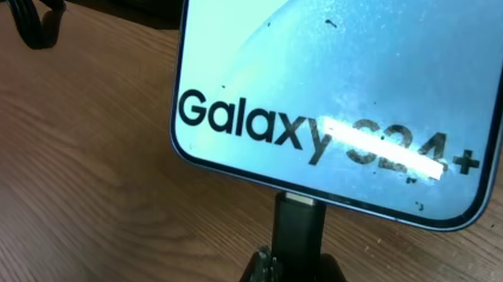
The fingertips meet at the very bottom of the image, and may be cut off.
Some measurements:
Looking at the image, how far left or right of the fingertips is the phone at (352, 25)? [centimeters] right 0.9cm
Looking at this wrist-camera photo, should the end effector go up or down to be pointed right at the phone? up
Tell me the along-axis distance from the gripper's tips to the phone. [centimeters] 0.5cm
